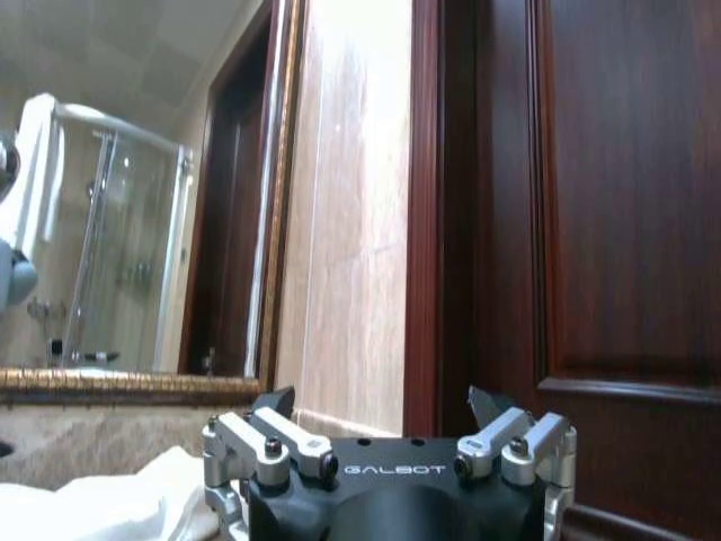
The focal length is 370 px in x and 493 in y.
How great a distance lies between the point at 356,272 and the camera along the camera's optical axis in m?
0.85

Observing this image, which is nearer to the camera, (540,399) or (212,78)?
(540,399)

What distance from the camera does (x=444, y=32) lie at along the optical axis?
72.0cm

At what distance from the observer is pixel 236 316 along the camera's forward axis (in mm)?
1436

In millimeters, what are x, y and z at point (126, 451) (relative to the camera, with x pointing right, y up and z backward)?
(-458, -254, -698)

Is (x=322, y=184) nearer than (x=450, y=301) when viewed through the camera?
No

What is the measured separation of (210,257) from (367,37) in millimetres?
1135

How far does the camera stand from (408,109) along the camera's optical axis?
0.78 metres

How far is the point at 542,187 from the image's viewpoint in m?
0.62

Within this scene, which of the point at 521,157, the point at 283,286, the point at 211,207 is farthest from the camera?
the point at 211,207

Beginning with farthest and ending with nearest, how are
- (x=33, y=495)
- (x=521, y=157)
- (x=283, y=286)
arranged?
(x=283, y=286)
(x=521, y=157)
(x=33, y=495)

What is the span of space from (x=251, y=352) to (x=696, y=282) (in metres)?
0.79

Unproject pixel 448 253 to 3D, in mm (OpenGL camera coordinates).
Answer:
(152, 31, -663)

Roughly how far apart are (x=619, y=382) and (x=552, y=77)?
390 mm

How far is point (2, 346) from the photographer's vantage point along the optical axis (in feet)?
1.86

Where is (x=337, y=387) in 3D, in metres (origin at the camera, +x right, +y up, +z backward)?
(-0.063, -0.191, -0.837)

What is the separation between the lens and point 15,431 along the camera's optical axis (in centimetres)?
60.8

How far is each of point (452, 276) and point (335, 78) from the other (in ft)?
2.04

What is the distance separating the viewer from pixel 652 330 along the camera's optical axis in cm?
47.3

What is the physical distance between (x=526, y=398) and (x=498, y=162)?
12.76 inches

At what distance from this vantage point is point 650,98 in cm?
51.1

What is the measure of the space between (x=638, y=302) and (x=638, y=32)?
301 millimetres

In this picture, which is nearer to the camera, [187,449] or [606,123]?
[606,123]
